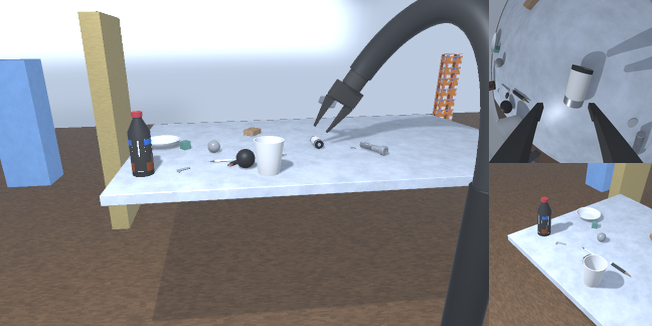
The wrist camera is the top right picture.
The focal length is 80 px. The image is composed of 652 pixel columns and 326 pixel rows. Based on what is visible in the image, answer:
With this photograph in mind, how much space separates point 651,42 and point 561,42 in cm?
16.6

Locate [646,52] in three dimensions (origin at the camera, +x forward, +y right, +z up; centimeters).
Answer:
(8.8, 12.0, 4.5)

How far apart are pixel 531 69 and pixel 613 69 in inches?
7.24

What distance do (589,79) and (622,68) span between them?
56 millimetres

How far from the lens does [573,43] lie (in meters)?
0.140

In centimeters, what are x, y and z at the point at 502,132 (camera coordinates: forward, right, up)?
(21.2, -27.4, -20.7)

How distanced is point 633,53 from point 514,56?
317mm

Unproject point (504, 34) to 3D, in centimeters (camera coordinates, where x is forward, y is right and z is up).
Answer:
(26.7, -31.1, 22.6)

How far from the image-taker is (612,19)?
10.2cm

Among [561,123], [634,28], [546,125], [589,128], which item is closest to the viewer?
[634,28]

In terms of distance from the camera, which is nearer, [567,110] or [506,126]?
[567,110]

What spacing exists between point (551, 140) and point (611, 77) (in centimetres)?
23.8

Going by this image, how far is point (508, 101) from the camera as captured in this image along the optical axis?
0.876ft

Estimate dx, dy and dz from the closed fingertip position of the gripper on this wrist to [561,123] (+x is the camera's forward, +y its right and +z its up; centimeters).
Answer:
(9.1, -1.5, -7.2)

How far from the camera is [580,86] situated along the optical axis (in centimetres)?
11.3

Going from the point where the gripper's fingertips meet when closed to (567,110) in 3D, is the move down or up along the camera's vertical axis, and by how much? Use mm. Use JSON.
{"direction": "down", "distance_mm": 34}

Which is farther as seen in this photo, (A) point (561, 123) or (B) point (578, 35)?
(A) point (561, 123)

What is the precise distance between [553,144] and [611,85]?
0.794 feet

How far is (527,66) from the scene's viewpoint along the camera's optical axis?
20.2 centimetres

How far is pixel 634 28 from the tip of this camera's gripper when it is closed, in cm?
15.7

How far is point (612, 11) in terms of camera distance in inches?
3.83

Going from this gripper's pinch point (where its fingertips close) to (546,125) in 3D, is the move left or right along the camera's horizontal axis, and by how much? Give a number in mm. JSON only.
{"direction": "left", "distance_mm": 62}

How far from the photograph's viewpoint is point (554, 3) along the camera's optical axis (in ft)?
0.463

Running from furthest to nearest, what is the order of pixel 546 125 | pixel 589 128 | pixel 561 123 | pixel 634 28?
pixel 546 125 → pixel 561 123 → pixel 589 128 → pixel 634 28

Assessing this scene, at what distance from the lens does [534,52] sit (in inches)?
7.23

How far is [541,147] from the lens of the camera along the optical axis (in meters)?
0.246

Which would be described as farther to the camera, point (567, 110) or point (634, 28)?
point (567, 110)
